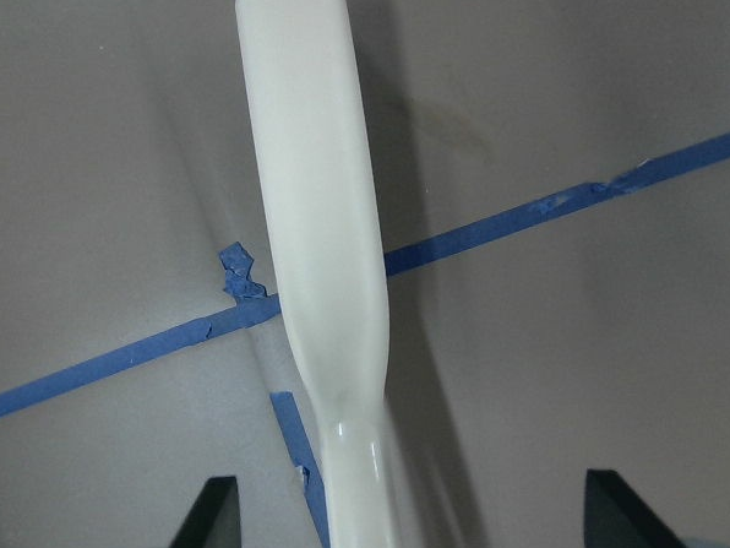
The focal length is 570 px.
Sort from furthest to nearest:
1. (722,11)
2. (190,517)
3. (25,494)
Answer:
1. (25,494)
2. (722,11)
3. (190,517)

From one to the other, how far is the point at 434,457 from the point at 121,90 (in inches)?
8.30

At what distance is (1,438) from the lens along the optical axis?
0.846ft

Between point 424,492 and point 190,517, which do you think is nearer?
point 190,517

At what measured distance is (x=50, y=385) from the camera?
256 millimetres

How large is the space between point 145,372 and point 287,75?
0.477 feet

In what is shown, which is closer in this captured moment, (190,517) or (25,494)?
(190,517)

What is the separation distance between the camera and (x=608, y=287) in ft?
0.795

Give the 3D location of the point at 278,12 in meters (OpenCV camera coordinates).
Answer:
(-0.029, -0.088, 0.192)

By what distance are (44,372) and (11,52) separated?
14.3 centimetres

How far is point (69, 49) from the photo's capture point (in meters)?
0.251

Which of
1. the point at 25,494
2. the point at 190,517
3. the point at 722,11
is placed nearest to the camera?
the point at 190,517

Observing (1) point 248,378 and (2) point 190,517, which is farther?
(1) point 248,378

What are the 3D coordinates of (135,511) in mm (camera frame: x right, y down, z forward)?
(-104, 107, 256)

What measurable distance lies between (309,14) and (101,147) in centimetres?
11.7

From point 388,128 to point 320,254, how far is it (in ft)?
0.270

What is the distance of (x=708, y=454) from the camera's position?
0.242 meters

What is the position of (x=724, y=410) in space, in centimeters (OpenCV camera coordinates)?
(15.3, 5.8, 24.1)

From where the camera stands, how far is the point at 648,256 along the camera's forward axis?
0.241 metres

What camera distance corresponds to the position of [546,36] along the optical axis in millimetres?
241

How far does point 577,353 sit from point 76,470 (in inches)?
9.01

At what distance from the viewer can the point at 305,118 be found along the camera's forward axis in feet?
0.628

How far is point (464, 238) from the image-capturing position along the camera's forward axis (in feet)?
0.801
